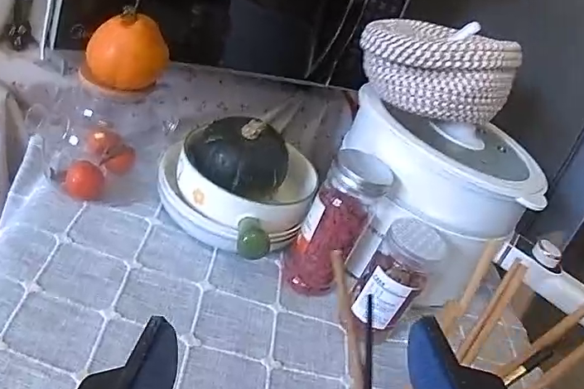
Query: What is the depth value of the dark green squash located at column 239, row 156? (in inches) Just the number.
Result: 20.2
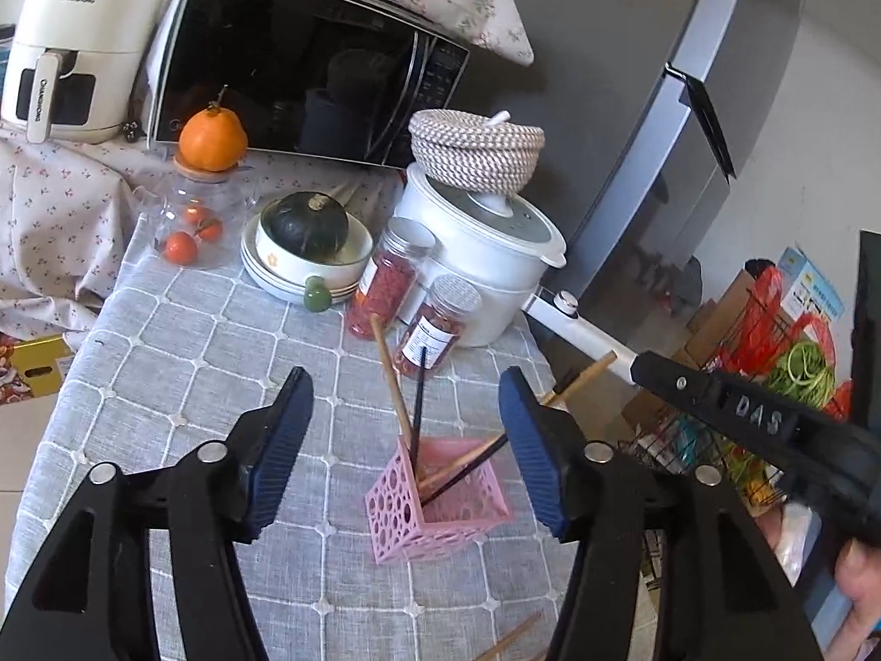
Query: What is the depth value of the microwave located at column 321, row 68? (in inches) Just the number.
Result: 19.3
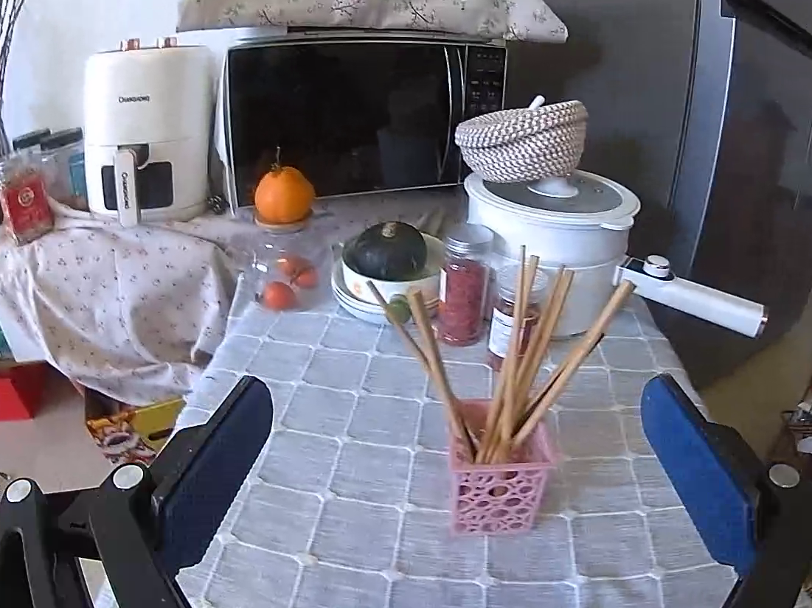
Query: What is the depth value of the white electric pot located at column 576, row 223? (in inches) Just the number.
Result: 19.8
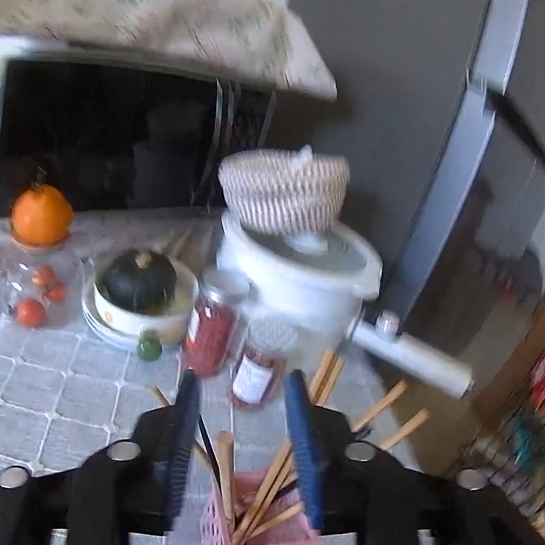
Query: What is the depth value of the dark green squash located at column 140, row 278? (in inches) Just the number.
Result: 19.0
